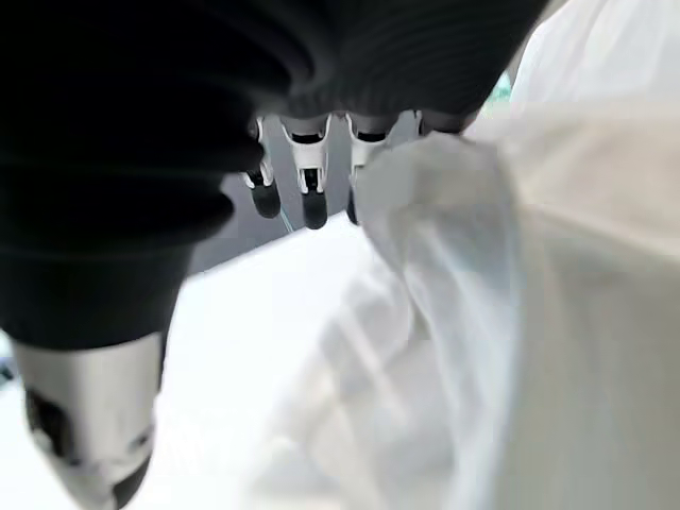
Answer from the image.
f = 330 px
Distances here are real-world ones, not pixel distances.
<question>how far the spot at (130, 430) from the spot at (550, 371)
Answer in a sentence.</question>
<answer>The segment joining the spot at (130, 430) and the spot at (550, 371) has a length of 167 millimetres.</answer>
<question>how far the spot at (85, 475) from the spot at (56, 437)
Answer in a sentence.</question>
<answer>The segment joining the spot at (85, 475) and the spot at (56, 437) has a length of 12 millimetres.</answer>
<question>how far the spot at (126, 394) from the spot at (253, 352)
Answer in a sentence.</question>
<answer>The segment joining the spot at (126, 394) and the spot at (253, 352) has a length of 253 millimetres.</answer>
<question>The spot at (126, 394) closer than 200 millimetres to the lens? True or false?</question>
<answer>True.</answer>
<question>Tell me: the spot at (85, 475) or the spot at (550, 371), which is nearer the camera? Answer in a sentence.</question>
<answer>Comparing how far the spot at (85, 475) and the spot at (550, 371) are from the camera, the nearer is the spot at (85, 475).</answer>
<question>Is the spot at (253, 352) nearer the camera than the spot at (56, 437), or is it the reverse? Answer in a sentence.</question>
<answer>Between the spot at (253, 352) and the spot at (56, 437), the lens is nearest to the spot at (56, 437).</answer>
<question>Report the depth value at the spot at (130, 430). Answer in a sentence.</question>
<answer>The camera depth at the spot at (130, 430) is 72 millimetres.</answer>
